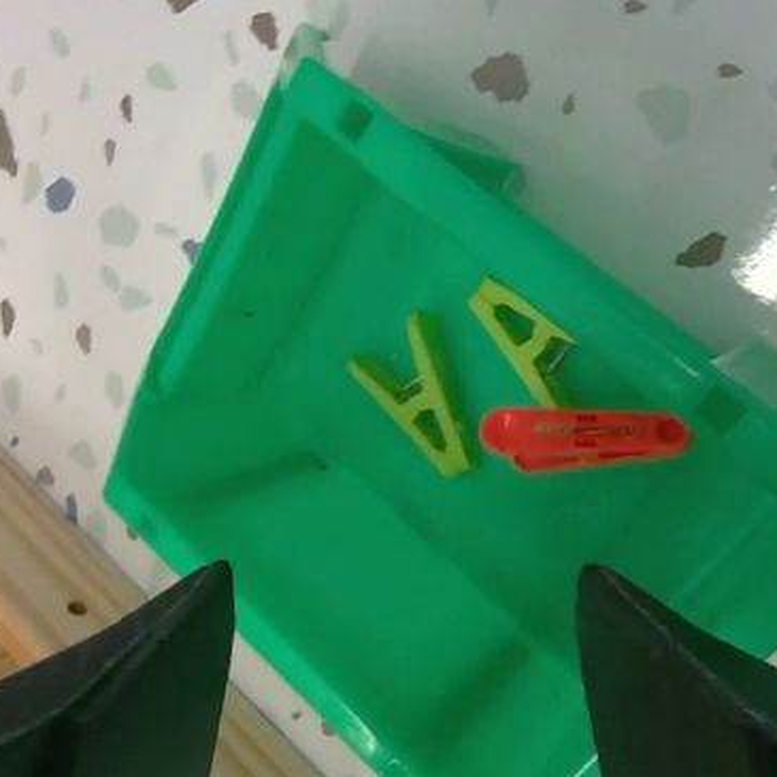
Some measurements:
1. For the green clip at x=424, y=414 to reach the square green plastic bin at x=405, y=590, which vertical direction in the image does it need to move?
down
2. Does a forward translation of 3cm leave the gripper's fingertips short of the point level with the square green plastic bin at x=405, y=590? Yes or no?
yes
